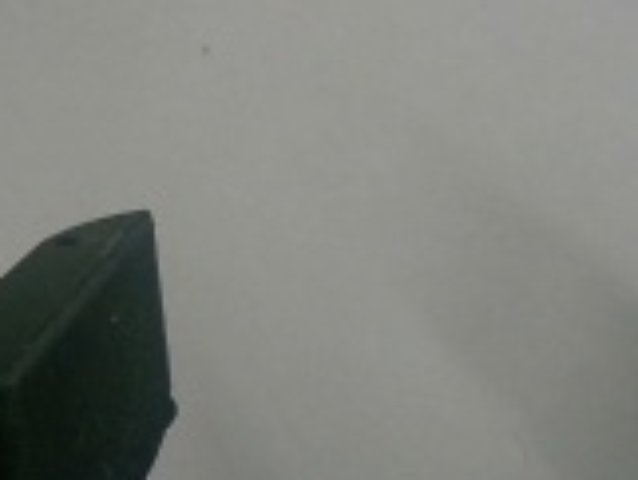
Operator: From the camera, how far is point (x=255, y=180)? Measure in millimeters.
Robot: Roughly 175 millimeters.
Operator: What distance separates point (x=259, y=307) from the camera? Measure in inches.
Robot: It's about 6.4 inches away.
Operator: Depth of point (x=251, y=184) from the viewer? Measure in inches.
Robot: I'd estimate 6.9 inches.
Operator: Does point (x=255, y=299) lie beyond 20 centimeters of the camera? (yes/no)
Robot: no
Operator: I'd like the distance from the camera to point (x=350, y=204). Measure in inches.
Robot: Its depth is about 6.5 inches.
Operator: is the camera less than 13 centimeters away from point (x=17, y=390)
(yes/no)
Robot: yes
